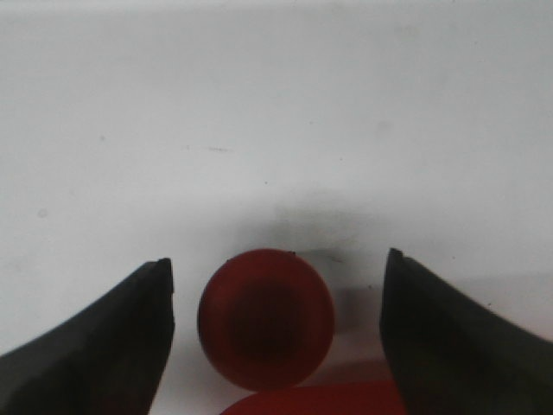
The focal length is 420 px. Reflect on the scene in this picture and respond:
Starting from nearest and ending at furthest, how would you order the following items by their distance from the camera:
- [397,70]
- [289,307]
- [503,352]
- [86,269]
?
1. [503,352]
2. [289,307]
3. [86,269]
4. [397,70]

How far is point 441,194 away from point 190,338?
13.5 cm

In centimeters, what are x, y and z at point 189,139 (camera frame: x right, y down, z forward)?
(-4.3, -2.4, 20.7)

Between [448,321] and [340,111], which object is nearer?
[448,321]

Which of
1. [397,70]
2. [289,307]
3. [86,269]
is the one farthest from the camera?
[397,70]

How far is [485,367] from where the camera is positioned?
72mm

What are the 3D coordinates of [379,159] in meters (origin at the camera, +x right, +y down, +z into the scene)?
(0.050, -0.014, 0.208)

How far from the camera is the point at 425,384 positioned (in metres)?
0.09

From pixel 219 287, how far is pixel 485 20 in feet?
0.65

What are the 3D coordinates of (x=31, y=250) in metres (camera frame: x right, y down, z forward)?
(-0.112, 0.028, 0.195)

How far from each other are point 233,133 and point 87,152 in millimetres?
70

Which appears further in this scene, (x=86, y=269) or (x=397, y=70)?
(x=397, y=70)

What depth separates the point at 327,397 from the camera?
15.6 centimetres

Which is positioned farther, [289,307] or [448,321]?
[289,307]

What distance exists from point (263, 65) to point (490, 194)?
128mm

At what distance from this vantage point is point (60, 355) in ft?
0.22

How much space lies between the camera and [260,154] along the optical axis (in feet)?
0.68

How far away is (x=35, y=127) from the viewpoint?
205 millimetres

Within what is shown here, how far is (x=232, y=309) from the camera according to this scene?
4.78 inches

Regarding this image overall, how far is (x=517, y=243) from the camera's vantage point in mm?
200

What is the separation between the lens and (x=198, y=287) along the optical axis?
0.639 ft

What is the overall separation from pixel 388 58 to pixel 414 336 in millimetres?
159

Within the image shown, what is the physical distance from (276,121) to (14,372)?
6.42 inches
